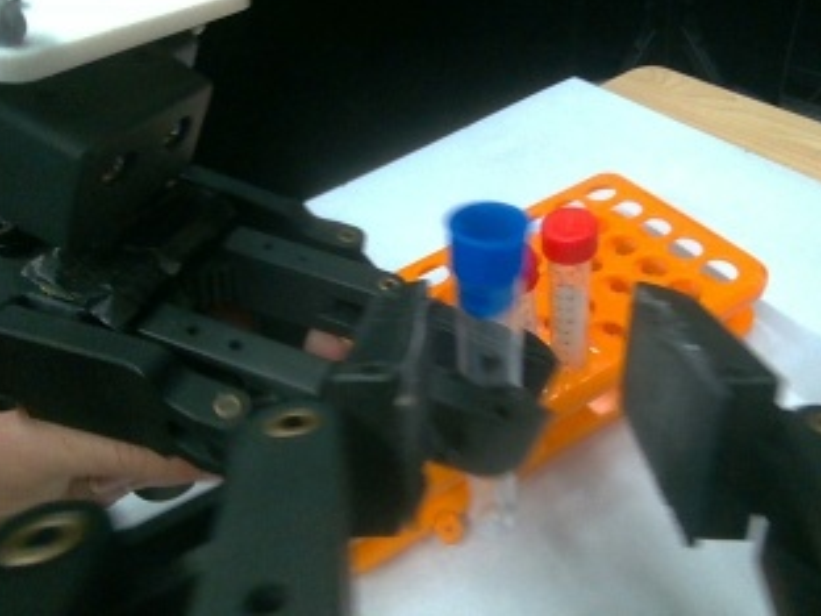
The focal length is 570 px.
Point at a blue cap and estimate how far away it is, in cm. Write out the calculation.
Position in the image: (488, 225)
Edge pixels: (488, 204), (488, 317)
Size in the image = 317 - 204 = 113 px
Real size ~ 2.2 cm
Distance = focal length * real size / size in the image = 570 * 2.2 / 113 = 11.1 cm
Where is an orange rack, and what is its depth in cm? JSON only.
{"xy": [656, 248], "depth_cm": 29.3}
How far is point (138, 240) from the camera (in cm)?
13.2
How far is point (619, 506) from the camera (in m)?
0.250
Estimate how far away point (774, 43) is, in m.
1.348
